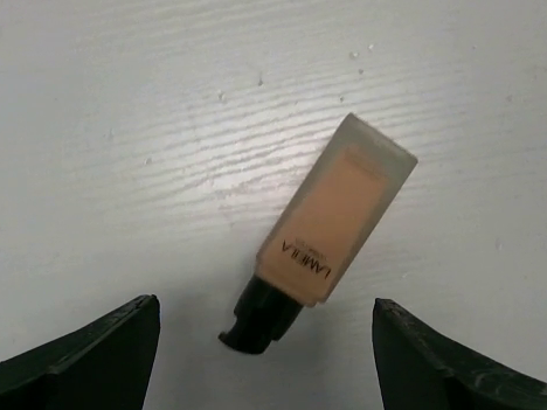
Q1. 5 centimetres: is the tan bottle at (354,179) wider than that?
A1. Nope

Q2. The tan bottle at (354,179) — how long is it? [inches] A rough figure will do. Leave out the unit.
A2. 4

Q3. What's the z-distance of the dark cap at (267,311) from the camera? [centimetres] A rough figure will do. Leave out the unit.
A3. 18

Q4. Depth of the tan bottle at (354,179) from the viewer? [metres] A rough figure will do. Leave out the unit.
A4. 0.17

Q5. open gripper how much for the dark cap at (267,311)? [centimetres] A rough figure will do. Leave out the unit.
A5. 2

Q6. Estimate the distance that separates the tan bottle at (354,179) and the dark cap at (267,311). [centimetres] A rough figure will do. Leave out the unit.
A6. 6

